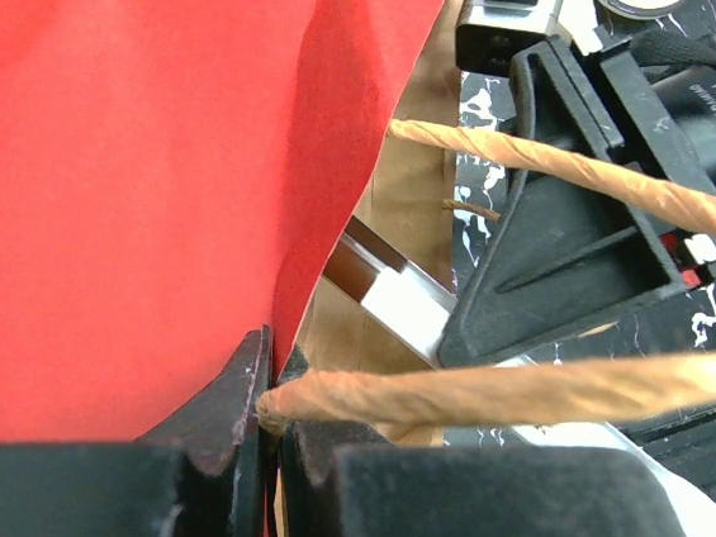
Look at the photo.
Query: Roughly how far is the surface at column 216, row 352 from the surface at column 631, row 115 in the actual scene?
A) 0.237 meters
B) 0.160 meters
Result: B) 0.160 meters
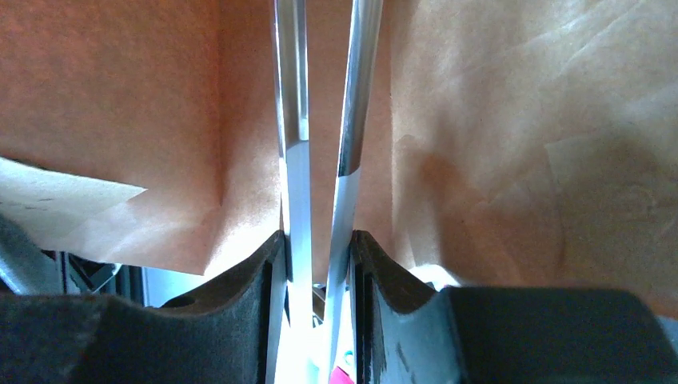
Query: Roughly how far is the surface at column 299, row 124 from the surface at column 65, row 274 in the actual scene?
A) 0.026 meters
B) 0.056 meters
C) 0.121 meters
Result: C) 0.121 meters
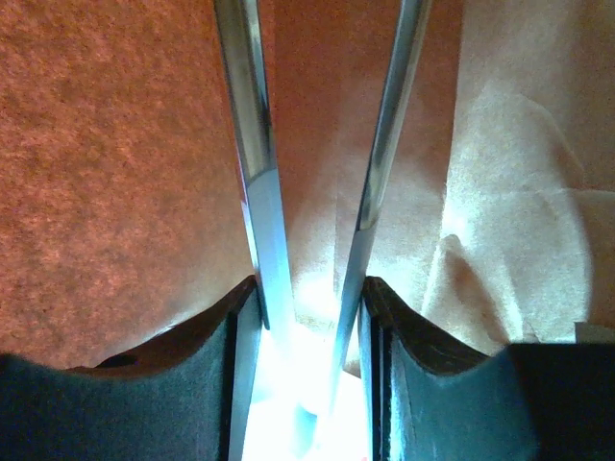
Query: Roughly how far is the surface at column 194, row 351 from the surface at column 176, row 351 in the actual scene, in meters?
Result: 0.004 meters
